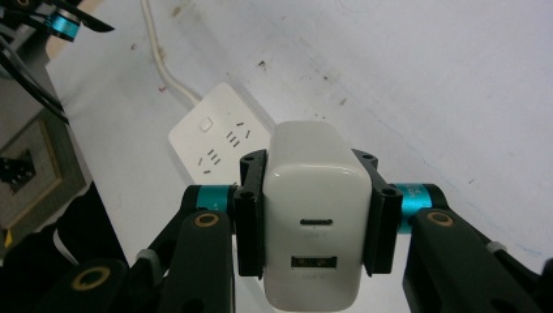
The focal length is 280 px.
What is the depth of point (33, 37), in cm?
198.2
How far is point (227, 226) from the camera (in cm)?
6.9
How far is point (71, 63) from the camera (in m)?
0.440
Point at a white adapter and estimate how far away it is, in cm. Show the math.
Location: (317, 179)
Endpoints: (265, 216), (367, 216)
Size in the image = 367 - 265 = 102 px
Real size ≈ 2.9 cm
Distance = focal length * real size / size in the image = 280 * 2.9 / 102 = 8.0 cm
